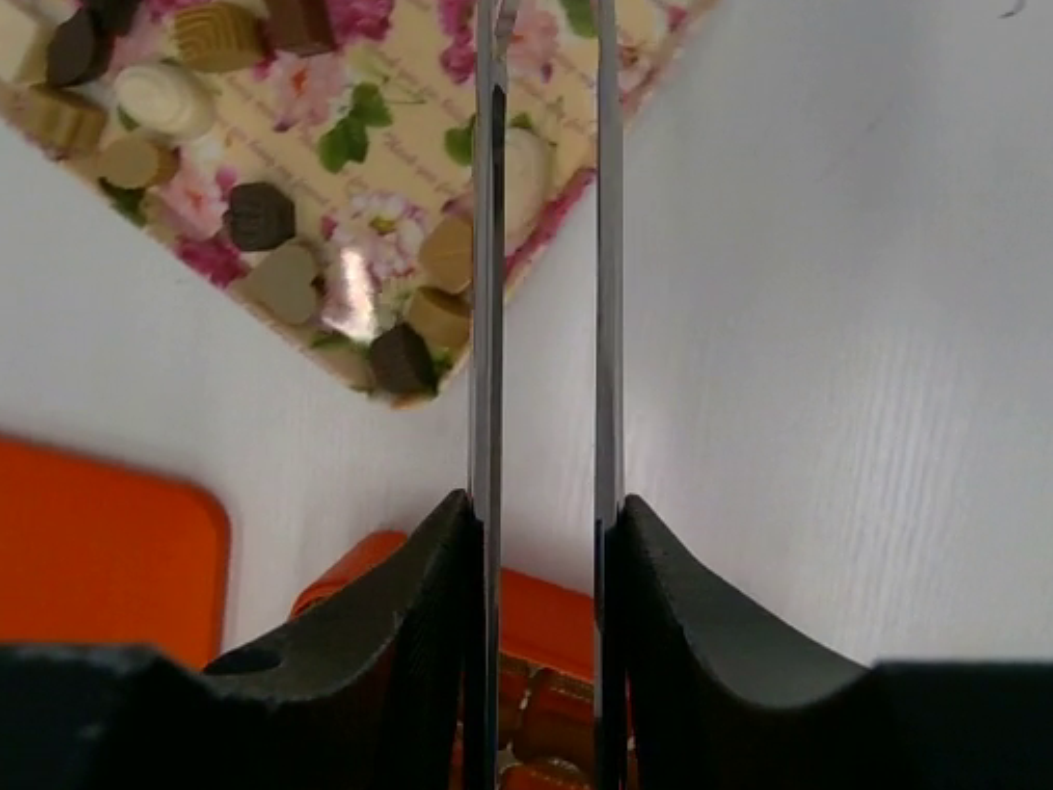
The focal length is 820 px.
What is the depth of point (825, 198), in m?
0.29
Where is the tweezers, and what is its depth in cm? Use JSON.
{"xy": [480, 741], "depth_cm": 11.7}
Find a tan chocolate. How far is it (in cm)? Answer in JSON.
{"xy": [217, 40], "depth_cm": 28.8}
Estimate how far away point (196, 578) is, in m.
0.36
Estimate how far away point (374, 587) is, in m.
0.10
